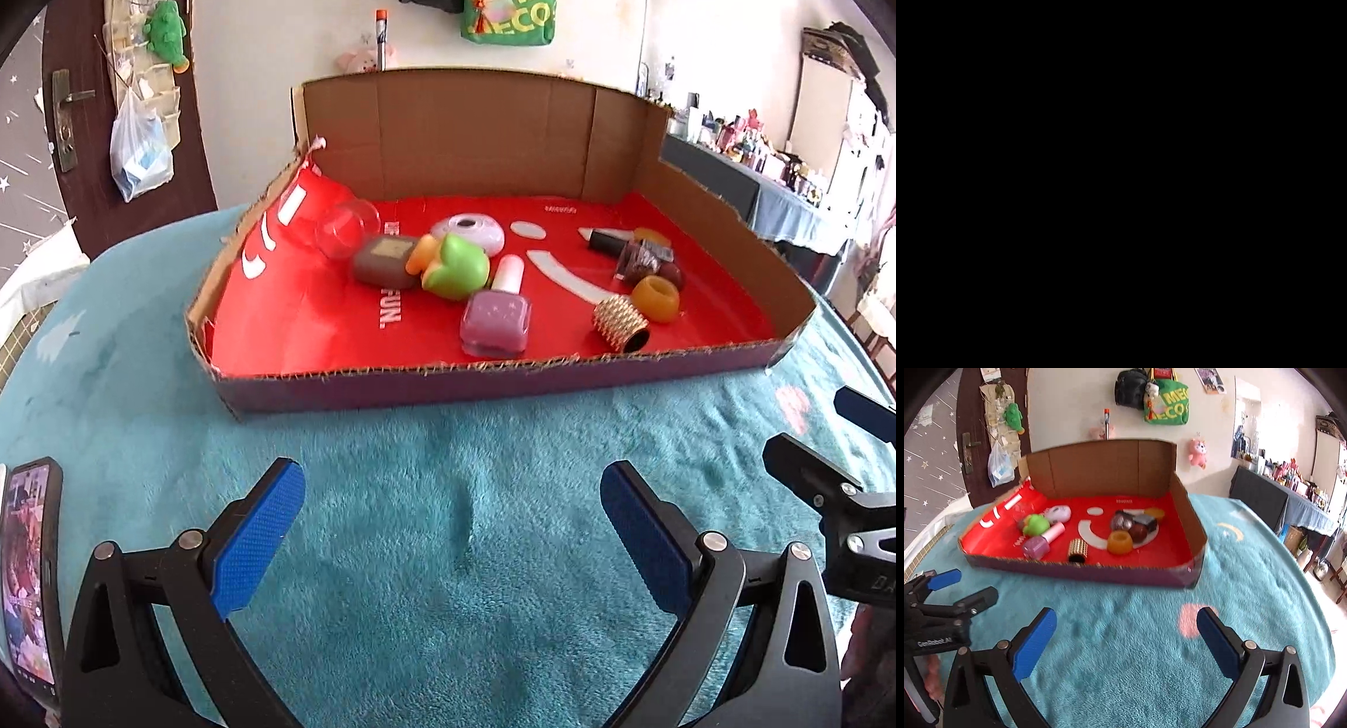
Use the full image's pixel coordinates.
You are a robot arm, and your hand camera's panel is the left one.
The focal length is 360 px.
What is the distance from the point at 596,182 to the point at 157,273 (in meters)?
0.474

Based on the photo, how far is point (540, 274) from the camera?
0.804 ft

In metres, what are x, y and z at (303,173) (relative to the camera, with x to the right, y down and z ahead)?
(-0.125, -0.165, 0.264)

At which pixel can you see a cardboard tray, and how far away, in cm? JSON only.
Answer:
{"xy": [512, 382], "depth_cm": 15.2}

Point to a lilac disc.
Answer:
(469, 233)

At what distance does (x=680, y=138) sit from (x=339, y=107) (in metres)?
1.504

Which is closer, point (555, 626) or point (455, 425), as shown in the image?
point (555, 626)

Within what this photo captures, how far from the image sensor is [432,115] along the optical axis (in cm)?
27.8

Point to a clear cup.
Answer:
(348, 228)

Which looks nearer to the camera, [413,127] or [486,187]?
[413,127]

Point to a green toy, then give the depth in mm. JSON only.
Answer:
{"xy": [456, 265], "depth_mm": 198}

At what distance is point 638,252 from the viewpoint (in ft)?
0.746

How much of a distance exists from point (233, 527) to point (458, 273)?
0.169m

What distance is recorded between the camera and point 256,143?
3.384 ft

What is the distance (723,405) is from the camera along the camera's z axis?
17.3cm

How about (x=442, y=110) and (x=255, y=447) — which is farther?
(x=442, y=110)

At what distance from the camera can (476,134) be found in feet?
0.967

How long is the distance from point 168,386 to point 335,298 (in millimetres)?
123

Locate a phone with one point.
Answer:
(28, 577)

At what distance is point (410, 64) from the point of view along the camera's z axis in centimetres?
92.7

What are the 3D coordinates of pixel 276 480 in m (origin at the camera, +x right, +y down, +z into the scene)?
(-0.049, 0.034, 0.092)

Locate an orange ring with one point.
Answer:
(657,299)

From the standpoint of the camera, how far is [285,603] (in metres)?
0.104
